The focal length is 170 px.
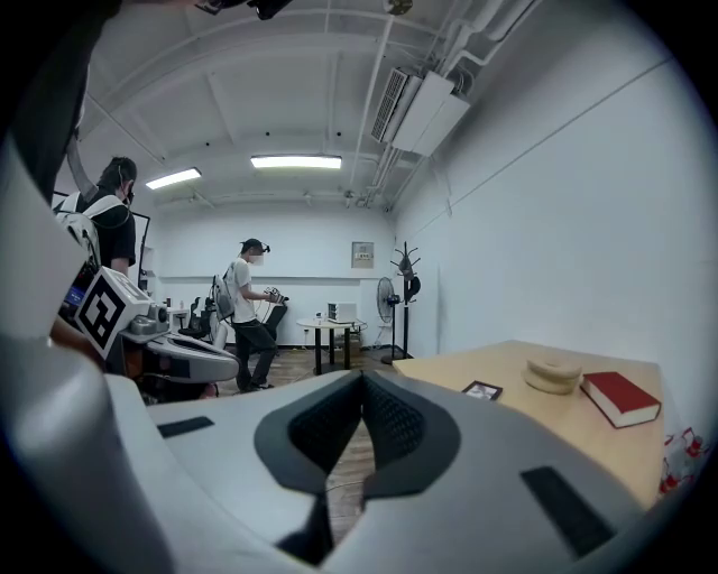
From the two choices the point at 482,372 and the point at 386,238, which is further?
the point at 386,238

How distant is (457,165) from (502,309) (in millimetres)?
1624

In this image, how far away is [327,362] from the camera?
8.245 ft

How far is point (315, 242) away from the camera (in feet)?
10.458

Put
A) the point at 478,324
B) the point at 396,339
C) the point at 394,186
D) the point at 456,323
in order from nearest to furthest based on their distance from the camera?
1. the point at 478,324
2. the point at 456,323
3. the point at 394,186
4. the point at 396,339

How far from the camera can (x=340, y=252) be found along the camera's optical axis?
3.266 metres

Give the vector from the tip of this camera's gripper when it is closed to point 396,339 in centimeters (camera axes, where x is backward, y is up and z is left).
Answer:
(-318.8, -97.0, -69.6)

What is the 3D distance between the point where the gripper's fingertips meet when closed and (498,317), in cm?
153.2

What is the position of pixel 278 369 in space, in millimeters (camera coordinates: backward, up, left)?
(-2167, -1172, 1208)

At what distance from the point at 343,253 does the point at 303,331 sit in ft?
5.637

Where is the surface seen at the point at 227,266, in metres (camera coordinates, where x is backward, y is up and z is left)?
(-2.880, 0.450, 2.734)

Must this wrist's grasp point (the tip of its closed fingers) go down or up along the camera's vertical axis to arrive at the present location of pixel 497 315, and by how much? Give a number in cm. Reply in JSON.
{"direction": "down", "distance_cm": 16.9}

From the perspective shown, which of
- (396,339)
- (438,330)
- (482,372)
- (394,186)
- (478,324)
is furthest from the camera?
(396,339)

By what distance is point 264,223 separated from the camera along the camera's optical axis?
9.902ft

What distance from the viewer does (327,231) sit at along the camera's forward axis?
10.577 feet

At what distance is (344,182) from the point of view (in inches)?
110.62

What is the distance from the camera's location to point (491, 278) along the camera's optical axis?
1.228 m

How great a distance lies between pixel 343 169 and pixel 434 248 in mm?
1974

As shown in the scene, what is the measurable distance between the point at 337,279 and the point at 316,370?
1730mm

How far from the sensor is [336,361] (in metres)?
2.554

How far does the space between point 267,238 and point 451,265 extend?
3.233m

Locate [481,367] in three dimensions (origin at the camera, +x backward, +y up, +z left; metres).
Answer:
(-0.657, -0.371, -0.561)

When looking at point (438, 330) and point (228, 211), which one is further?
point (228, 211)

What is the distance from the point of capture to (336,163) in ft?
6.148

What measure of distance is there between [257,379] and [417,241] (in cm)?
285.1

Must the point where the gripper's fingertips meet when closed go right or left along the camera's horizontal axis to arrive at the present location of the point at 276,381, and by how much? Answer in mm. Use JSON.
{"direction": "left", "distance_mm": 1060}

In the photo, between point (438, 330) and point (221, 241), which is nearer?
point (438, 330)
